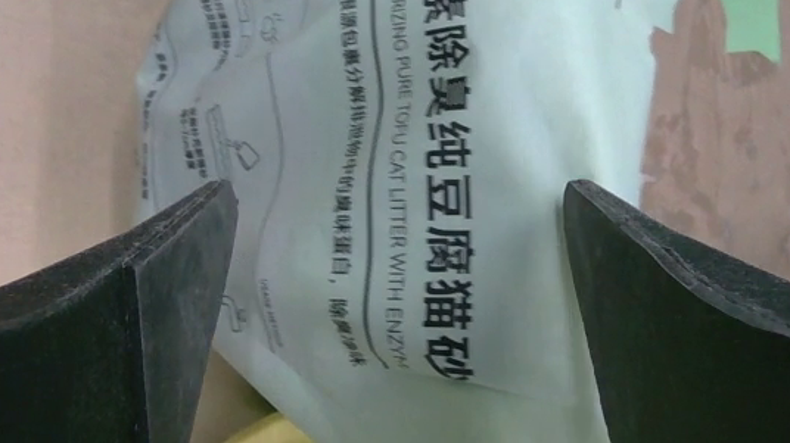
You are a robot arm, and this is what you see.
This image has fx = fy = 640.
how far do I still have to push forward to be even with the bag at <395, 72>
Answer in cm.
About 3.7cm.
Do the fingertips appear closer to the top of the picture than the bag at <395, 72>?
No.
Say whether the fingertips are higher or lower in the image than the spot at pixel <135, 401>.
Higher.
